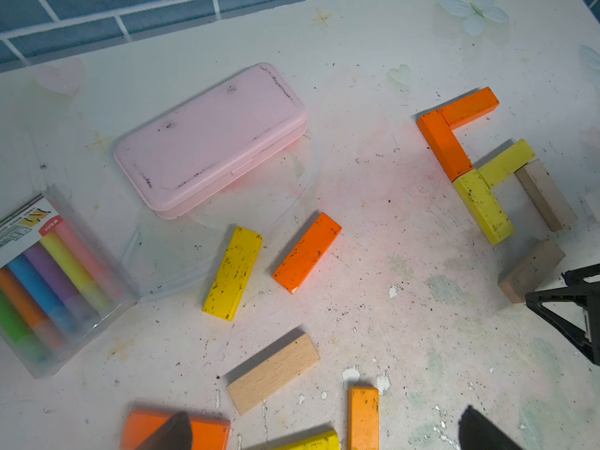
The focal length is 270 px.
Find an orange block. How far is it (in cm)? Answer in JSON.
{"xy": [299, 262], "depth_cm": 28.9}
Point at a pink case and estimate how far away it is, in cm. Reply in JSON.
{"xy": [186, 154], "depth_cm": 28.3}
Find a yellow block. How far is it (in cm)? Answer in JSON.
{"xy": [224, 298], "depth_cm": 27.2}
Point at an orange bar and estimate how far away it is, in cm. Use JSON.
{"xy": [437, 132], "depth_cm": 34.8}
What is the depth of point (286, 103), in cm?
31.0
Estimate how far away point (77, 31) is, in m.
0.307
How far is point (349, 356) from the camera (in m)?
0.288
